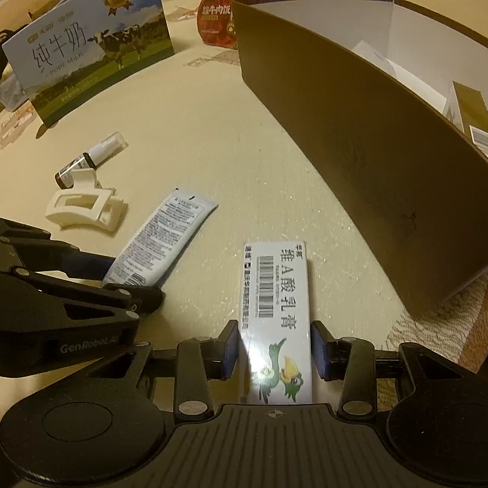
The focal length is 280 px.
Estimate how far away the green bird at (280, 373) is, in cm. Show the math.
Actual size ≈ 1.9 cm
Endpoints: (258, 383), (297, 366)
Size in pixels = √((297 − 258)² + (383 − 366)²) = 43 px
Depth = focal length × actual size ÷ size in pixels = 280 × 1.9 ÷ 43 = 12.4 cm
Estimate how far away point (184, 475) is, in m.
0.037
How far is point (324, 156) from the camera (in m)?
0.202
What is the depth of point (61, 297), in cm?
9.6
